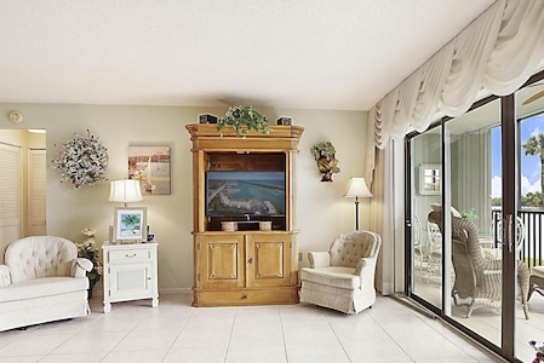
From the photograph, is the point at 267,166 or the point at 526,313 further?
the point at 267,166

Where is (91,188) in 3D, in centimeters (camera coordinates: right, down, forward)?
(-242, 11, 557)

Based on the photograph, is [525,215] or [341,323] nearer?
[525,215]

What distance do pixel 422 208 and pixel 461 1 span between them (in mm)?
2764

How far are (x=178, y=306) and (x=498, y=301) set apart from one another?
361cm

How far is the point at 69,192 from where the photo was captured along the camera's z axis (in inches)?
220

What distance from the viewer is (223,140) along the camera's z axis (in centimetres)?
496

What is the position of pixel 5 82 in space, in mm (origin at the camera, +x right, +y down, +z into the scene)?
(-2948, -1087, 4772)

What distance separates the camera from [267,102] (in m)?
5.35

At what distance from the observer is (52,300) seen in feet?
13.9

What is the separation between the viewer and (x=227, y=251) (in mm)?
4865

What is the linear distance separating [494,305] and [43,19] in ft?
14.7

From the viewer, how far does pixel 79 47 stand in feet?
12.0

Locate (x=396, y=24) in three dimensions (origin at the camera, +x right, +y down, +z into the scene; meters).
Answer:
(0.96, -1.20, 2.94)

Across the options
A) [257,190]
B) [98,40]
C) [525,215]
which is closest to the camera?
[525,215]

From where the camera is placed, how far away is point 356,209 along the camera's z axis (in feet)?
17.7

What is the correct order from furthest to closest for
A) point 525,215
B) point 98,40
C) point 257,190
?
point 257,190 → point 98,40 → point 525,215

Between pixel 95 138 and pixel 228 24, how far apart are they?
322 centimetres

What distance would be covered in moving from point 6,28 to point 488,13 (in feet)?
11.8

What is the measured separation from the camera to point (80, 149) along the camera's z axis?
539cm

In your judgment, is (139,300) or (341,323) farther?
(139,300)

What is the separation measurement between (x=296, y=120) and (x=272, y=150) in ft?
2.89

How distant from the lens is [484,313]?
3.61m
